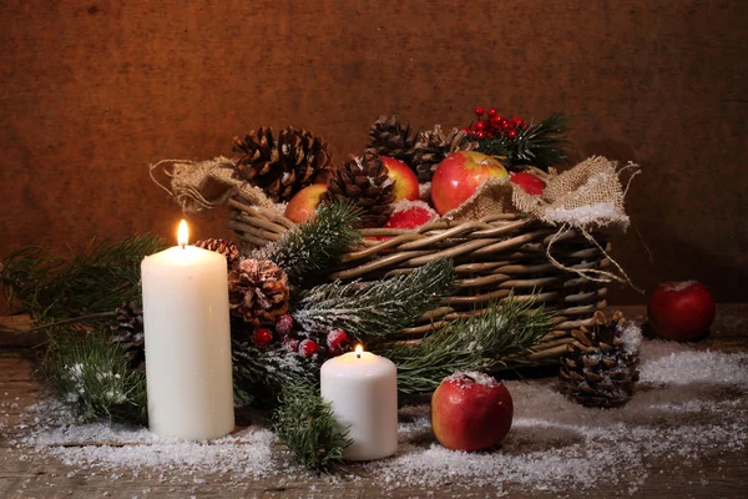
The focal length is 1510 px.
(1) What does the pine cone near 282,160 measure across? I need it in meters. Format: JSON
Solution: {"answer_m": 0.09}
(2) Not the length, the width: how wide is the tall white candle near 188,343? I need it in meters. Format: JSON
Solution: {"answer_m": 0.07}
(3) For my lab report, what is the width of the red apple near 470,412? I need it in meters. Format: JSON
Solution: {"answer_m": 0.06}
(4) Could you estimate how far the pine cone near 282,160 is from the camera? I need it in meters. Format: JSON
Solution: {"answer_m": 1.45}
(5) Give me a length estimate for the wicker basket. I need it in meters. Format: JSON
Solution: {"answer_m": 0.34}
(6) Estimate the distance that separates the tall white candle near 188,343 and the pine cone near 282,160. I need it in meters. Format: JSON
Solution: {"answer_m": 0.30}
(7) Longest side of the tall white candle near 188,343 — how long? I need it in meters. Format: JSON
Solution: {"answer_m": 0.17}
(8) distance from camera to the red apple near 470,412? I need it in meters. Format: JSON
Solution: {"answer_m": 1.18}
